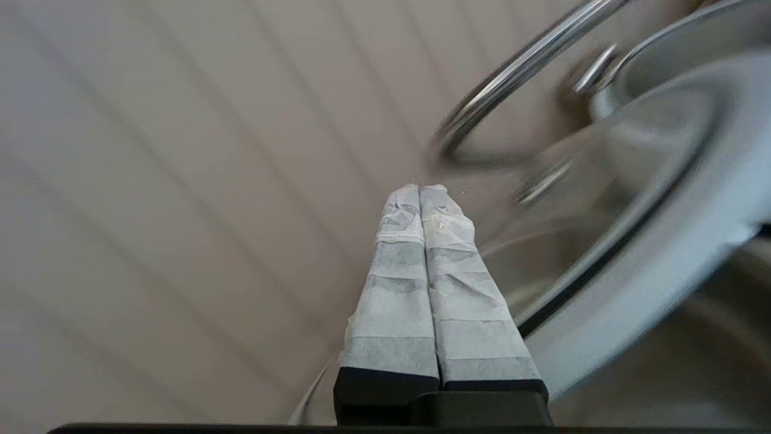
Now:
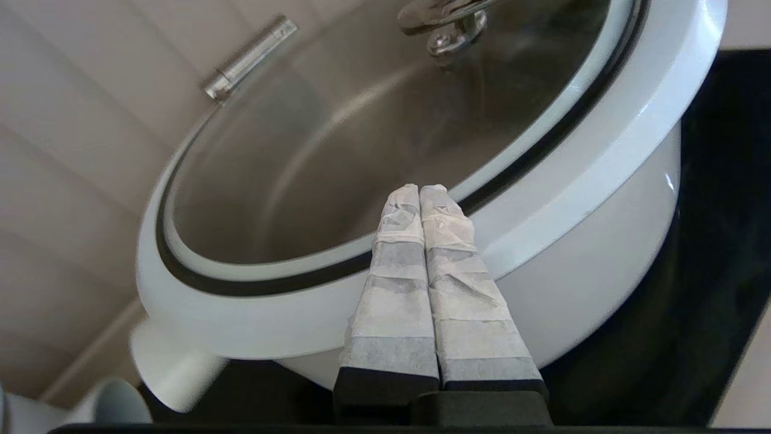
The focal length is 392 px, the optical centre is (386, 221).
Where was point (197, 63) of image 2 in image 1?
[354, 261]
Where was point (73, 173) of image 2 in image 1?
[250, 359]
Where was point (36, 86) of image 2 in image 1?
[240, 294]
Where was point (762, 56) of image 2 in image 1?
out of view
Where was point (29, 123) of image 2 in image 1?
[229, 323]
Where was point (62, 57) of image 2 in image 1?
[261, 270]
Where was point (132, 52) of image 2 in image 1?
[309, 259]
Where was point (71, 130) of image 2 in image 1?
[256, 325]
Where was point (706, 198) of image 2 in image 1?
out of view
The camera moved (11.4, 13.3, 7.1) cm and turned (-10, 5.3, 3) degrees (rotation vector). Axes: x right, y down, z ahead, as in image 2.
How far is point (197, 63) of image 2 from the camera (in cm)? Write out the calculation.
Match in image 1: (354, 261)
Lens distortion: small
Without the rotation = (354, 261) rotated by (10, -5.3, -3) degrees = (318, 195)
Disparity in y = 195 - 63 = 132 px
Pixels from centre = 195 - 221 = -26 px
Depth = (focal length × move down - pixels from centre × move ahead) / disparity = (392 × 13.3 - (-26) × 7.1) / 132 = (5213.6 - (-184.6)) / 132 = 5398.2 / 132 = 40.9 cm
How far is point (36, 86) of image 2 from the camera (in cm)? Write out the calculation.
Match in image 1: (240, 294)
Lens distortion: small
Without the rotation = (240, 294) rotated by (10, -5.3, -3) degrees = (203, 235)
Disparity in x = 203 - 36 = 167 px
Pixels from centre = 203 - 386 = -183 px
Depth = (focal length × move right - pixels from centre × move ahead) / disparity = (392 × 11.4 - (-183) × 7.1) / 167 = (4468.8 - (-1299.3)) / 167 = 5768.1 / 167 = 34.5 cm
